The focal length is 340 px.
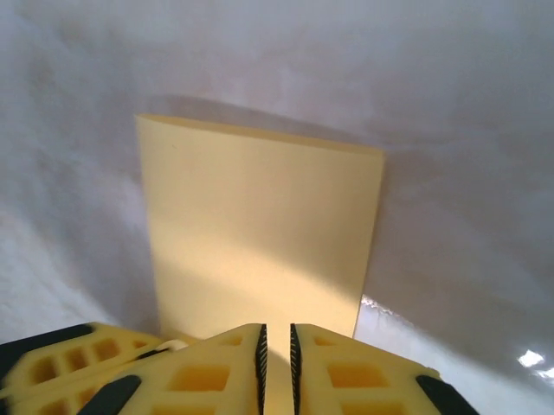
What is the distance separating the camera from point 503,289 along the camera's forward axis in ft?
0.266

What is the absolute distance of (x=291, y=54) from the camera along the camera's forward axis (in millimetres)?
97

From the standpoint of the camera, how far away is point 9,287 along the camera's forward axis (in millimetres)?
304

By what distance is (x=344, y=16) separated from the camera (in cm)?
8.6

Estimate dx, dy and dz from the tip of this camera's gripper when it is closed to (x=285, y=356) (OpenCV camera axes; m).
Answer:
(0.002, 0.019, 0.034)

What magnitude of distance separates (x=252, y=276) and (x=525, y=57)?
0.328 feet

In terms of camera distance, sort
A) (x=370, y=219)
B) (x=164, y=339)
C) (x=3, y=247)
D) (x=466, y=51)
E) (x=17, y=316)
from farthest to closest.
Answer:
1. (x=17, y=316)
2. (x=3, y=247)
3. (x=164, y=339)
4. (x=370, y=219)
5. (x=466, y=51)

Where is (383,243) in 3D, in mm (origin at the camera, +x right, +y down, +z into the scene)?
(30, 9, 95)

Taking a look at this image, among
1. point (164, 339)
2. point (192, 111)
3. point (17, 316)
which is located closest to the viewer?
point (192, 111)

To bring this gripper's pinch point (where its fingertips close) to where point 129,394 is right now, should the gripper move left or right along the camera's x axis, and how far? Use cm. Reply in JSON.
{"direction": "left", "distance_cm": 2.6}

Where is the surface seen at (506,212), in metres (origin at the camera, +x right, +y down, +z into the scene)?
(0.052, 0.000, 0.077)

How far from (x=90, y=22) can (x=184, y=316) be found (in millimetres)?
136

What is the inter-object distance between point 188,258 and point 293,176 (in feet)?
0.213

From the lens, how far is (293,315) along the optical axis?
12.0 cm

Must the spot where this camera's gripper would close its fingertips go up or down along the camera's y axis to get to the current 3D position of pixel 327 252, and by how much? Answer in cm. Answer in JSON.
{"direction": "up", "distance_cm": 2.2}

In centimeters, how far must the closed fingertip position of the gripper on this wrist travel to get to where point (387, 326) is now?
3.3

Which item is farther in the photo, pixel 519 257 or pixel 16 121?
pixel 16 121

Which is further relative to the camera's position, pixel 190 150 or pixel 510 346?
pixel 190 150

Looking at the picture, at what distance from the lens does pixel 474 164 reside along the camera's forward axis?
7.8 cm

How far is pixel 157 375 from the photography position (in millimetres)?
65

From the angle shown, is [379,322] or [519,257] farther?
[379,322]

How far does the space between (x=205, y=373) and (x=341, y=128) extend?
2.74 inches

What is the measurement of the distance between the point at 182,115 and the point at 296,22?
5.5cm

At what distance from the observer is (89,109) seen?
16.1 cm

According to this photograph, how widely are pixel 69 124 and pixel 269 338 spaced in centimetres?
14.7

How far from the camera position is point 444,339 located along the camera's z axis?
9.2 centimetres

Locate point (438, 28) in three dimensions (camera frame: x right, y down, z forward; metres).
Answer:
(0.036, -0.041, 0.075)
